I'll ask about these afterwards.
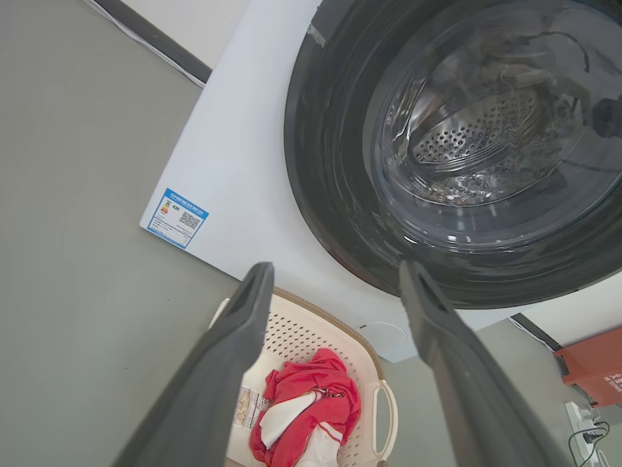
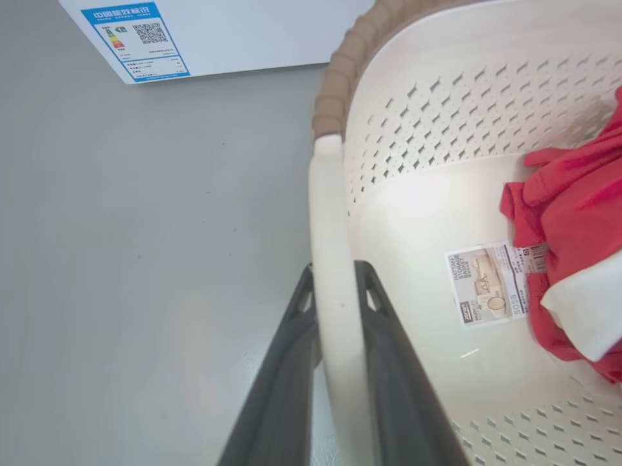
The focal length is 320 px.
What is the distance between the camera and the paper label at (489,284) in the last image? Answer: 8.9 inches
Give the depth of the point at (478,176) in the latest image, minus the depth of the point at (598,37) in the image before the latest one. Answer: -1.8 inches
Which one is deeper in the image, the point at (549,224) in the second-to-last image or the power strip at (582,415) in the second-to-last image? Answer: the power strip at (582,415) in the second-to-last image
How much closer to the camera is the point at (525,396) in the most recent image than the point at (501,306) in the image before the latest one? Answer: 11.6 inches
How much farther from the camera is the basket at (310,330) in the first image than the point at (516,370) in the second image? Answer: 14.1 inches
